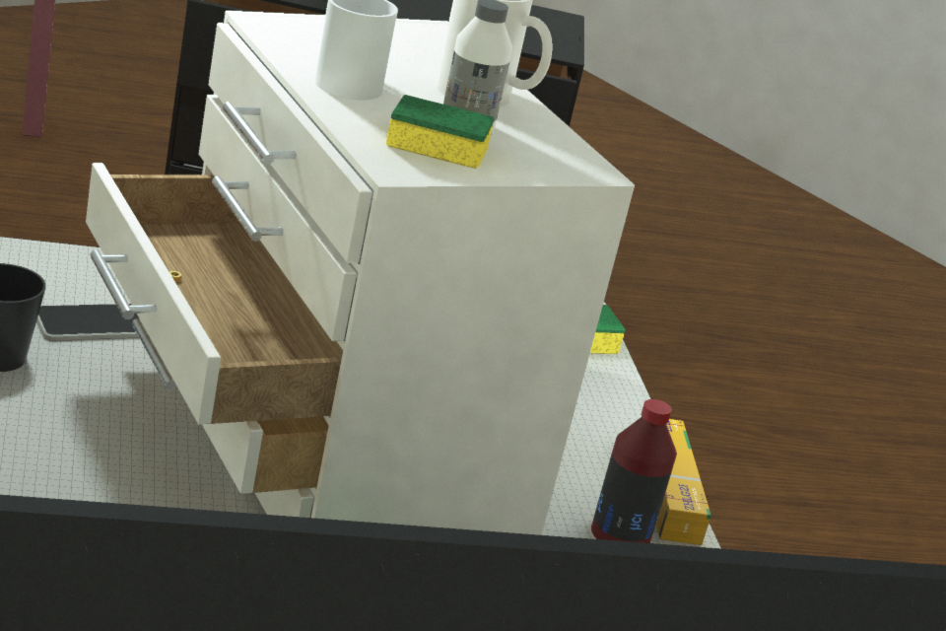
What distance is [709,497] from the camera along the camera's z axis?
11.021 feet

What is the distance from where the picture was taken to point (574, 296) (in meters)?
1.700

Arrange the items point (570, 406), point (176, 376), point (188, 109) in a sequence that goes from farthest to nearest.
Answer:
point (188, 109) → point (570, 406) → point (176, 376)

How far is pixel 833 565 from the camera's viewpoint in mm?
1414

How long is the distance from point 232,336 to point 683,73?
3.623m

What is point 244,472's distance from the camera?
5.412 feet

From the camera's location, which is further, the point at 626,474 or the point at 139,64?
the point at 139,64

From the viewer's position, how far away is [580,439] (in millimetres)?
2063

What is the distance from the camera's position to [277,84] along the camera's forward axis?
1738 mm

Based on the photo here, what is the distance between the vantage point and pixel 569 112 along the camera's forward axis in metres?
2.975

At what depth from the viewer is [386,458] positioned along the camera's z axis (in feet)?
5.582

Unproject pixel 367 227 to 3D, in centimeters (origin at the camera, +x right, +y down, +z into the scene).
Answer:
(-9.5, -7.9, 156.5)

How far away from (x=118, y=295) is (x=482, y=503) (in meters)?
0.421

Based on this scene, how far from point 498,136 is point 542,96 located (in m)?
1.204

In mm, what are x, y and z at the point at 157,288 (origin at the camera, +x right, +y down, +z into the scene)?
(-306, -26, 1694)

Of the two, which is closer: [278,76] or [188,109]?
[278,76]

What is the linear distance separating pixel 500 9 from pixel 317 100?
19.9cm
